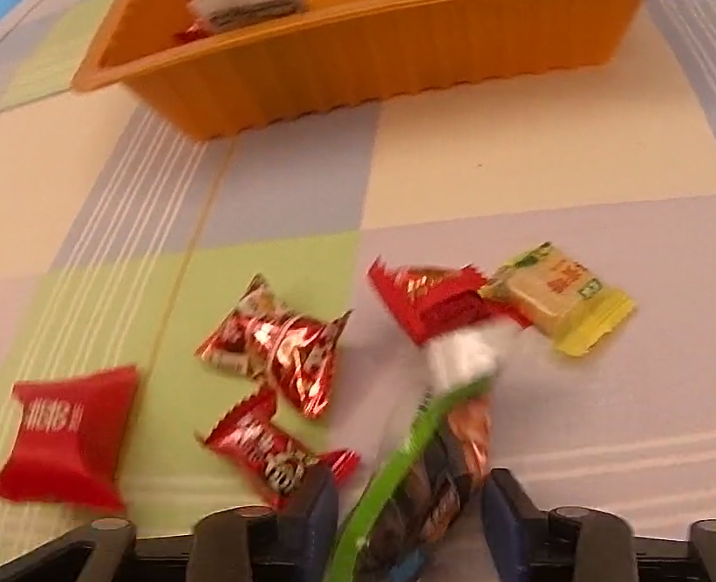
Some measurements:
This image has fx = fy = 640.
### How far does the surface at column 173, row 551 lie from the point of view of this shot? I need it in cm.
It's about 8.8 cm away.

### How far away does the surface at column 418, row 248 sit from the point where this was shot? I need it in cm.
The surface at column 418, row 248 sits about 23.3 cm away.

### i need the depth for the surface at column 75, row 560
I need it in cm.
That's 8.0 cm.

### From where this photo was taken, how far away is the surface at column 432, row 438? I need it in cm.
14.0 cm or so.

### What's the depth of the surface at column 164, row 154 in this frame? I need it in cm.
Close to 31.4 cm.

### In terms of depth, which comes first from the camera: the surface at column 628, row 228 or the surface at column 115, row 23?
The surface at column 628, row 228 is closest.

